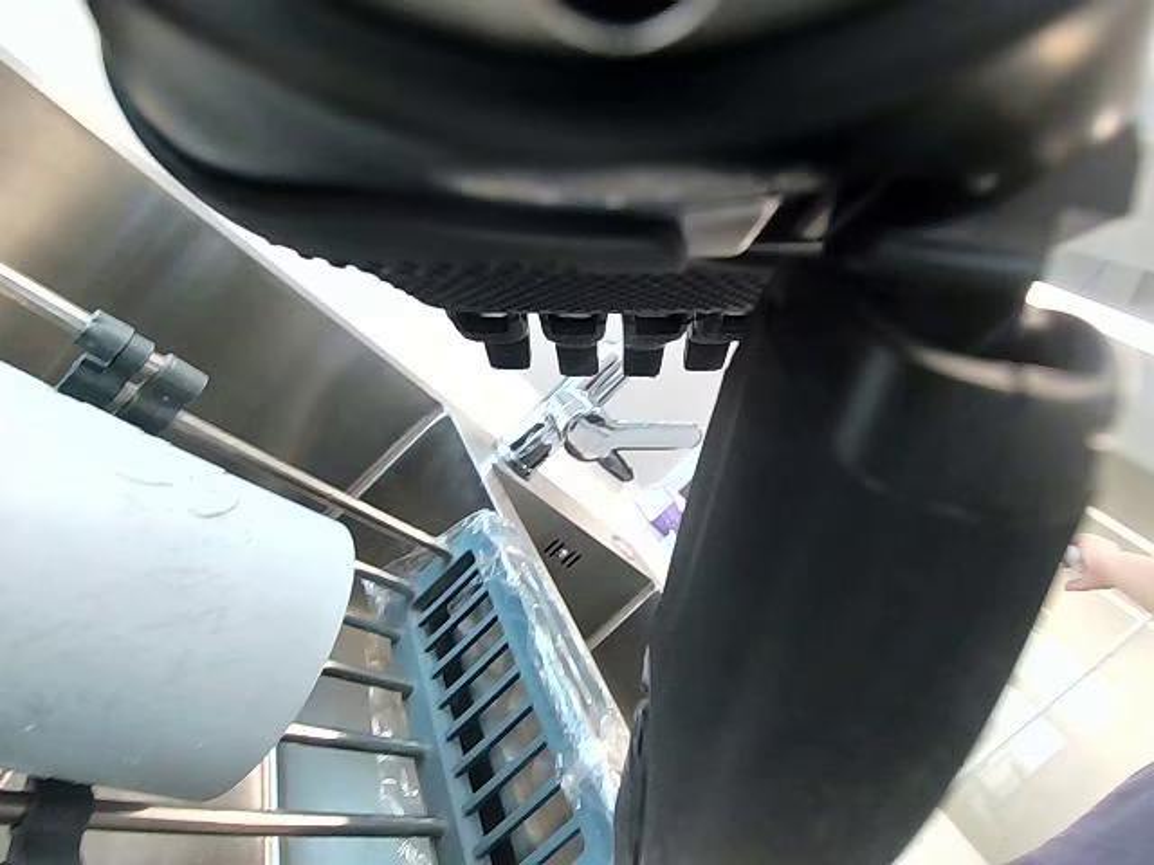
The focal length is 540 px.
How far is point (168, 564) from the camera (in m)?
0.113
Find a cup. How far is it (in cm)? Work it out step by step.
Pixel: (145, 575)
Edges: (126, 790), (180, 452)
Span in pixels = √((180 − 126)² + (790 − 452)²) = 342 px
Real span ≈ 7.4 cm
Distance from the camera = focal length × real span / span in pixels = 540 × 7.4 / 342 = 11.7 cm
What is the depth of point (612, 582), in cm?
64.6
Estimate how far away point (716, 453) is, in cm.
6.2
